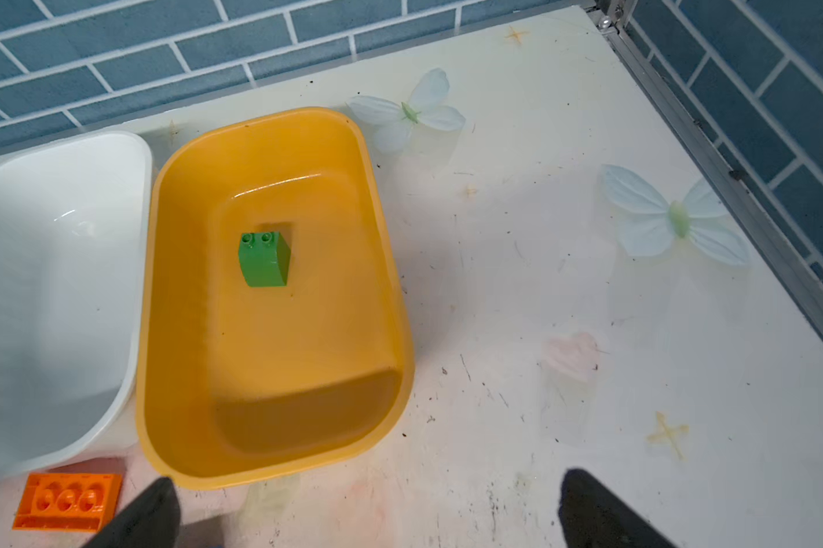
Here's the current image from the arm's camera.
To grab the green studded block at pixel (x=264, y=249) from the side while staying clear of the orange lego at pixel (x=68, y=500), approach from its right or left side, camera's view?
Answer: Right
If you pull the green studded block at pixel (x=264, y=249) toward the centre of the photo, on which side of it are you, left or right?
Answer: Right
